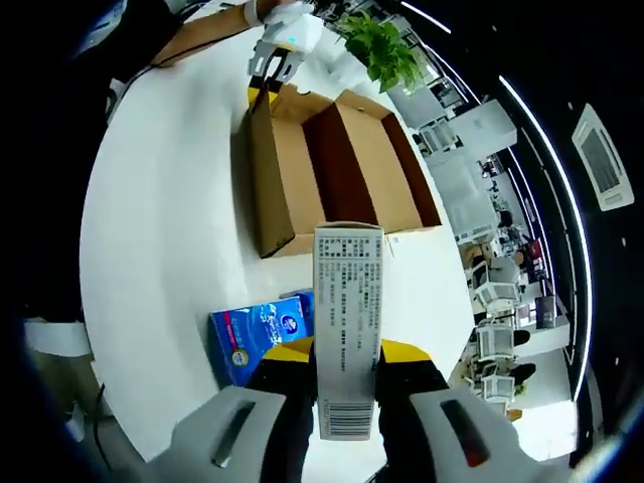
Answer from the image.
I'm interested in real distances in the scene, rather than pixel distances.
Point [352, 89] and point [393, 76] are 197 mm apart.
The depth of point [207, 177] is 250 mm.
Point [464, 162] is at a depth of 948 mm.
